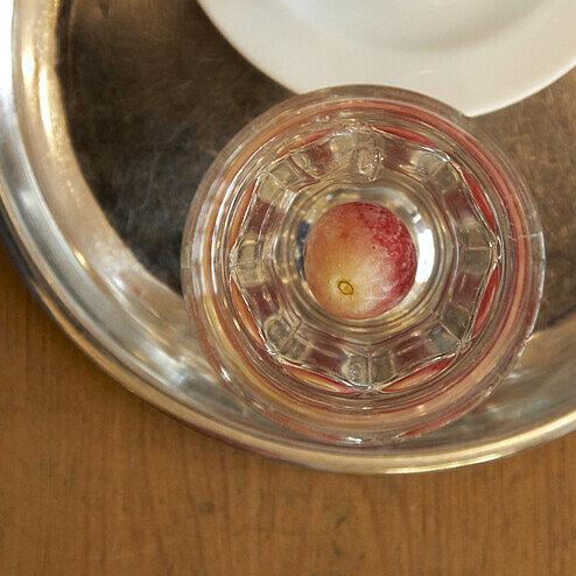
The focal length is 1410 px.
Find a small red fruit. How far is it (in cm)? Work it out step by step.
Pixel: (359, 260)
Opposite edges: (358, 320), (360, 202)
Apparent size = √((360 − 358)² + (320 − 202)²) = 118 px
True size ≈ 2.7 cm
Depth = focal length × true size ÷ apparent size = 1410 × 2.7 ÷ 118 = 32.3 cm
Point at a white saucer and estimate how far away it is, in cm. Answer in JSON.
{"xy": [376, 18], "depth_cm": 31.6}
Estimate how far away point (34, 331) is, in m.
0.34
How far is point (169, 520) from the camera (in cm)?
34.0
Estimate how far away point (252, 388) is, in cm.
31.6
